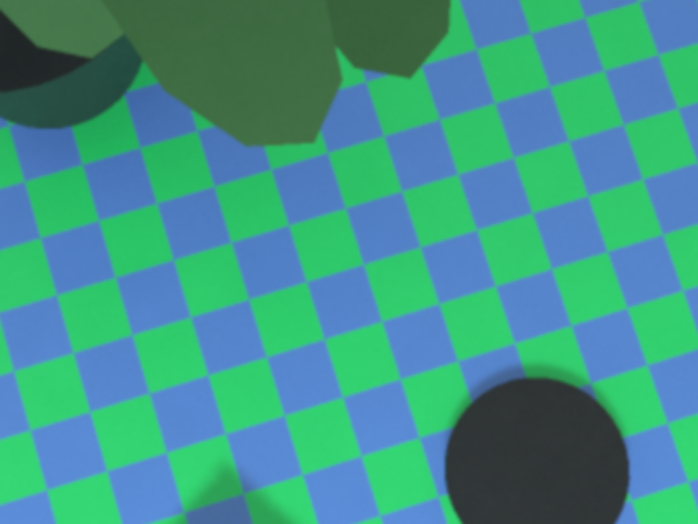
- Report the point-to-point distance between the surface at (628, 402) and the surface at (210, 435). (Unit: centimetres)
- 20.0 centimetres
- Estimate the camera's range to the surface at (628, 402). (Unit: centimetres)
- 56.2 centimetres
- Find the depth of the coaster at pixel (537, 470). (Unit: centimetres)
- 55.0 centimetres
- Measure the straight-line distance from the coaster at pixel (537, 470) to the surface at (55, 367). (Unit: centimetres)
- 23.3 centimetres
- 33 centimetres: is the surface at (55, 367) farther than that from the camera?
- yes
- Distance of the surface at (514, 404) from the lens? (Unit: centimetres)
- 55.5 centimetres
- camera to the surface at (82, 344) distance pls
(Unit: centimetres)
- 55.0 centimetres
- How far apart are the surface at (514, 404) and the surface at (335, 294) in real space, point to point? (Unit: centimetres)
- 10.0 centimetres
